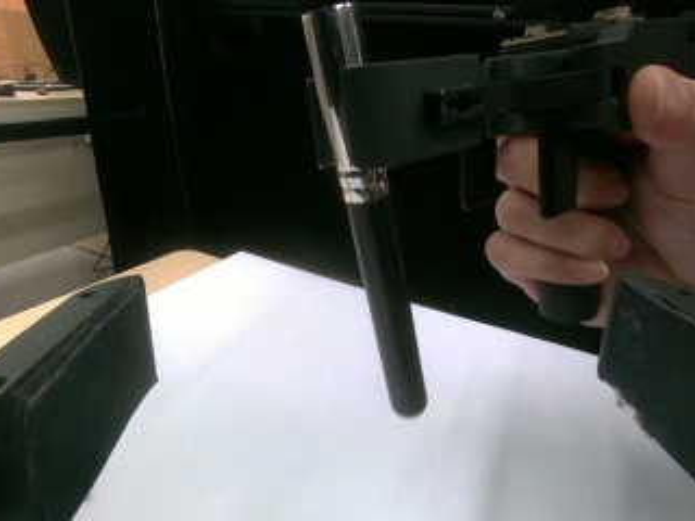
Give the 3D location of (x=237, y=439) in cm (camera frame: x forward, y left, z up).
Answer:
(31.8, 7.5, -12.2)

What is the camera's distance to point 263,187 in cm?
139.0

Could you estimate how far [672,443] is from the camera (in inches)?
3.13

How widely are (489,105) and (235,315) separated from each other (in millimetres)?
387

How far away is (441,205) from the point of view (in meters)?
1.119

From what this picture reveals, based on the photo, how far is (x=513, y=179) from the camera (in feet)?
0.608

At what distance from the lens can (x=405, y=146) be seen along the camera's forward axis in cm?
11.1

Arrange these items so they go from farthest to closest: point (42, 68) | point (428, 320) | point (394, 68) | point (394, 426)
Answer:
point (42, 68) → point (428, 320) → point (394, 426) → point (394, 68)

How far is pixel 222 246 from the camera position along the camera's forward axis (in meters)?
1.548

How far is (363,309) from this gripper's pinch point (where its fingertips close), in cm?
38.8

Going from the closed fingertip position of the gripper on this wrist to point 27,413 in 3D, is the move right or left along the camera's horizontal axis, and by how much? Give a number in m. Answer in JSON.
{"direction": "left", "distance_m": 0.043}

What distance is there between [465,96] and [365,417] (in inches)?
11.09

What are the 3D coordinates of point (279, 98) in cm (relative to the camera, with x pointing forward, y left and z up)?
(127.3, 18.8, 44.0)

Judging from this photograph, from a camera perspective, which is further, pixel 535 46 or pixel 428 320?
pixel 428 320

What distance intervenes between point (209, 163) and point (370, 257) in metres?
1.450

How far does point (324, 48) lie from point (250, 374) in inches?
12.53

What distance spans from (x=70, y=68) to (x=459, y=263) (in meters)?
1.697

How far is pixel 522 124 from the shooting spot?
127mm

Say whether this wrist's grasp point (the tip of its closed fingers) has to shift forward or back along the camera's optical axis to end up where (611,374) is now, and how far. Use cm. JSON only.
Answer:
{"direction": "back", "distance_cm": 2.1}

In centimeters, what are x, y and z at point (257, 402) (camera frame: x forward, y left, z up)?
(35.3, 6.8, -10.7)

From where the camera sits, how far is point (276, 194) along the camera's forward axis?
1.372 metres

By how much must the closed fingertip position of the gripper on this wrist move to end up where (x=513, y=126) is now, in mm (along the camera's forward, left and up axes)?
(13, -39, 43)

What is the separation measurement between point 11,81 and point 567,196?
203.9cm

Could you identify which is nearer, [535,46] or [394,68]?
[394,68]

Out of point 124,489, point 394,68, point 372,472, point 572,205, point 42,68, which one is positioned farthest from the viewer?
point 42,68

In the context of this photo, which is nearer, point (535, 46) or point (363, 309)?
point (535, 46)

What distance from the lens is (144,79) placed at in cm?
124.4
